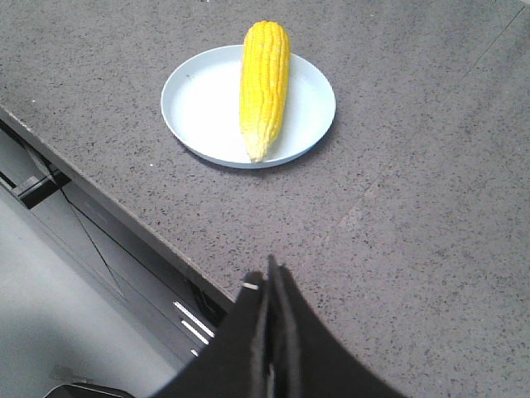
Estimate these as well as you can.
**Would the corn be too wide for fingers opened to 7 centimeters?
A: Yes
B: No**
B

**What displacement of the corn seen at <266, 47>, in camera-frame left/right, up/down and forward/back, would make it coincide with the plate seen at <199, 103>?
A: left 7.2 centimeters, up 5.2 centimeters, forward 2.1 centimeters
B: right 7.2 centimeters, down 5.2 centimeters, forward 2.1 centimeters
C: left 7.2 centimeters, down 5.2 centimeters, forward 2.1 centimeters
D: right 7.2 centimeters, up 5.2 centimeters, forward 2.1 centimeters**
C

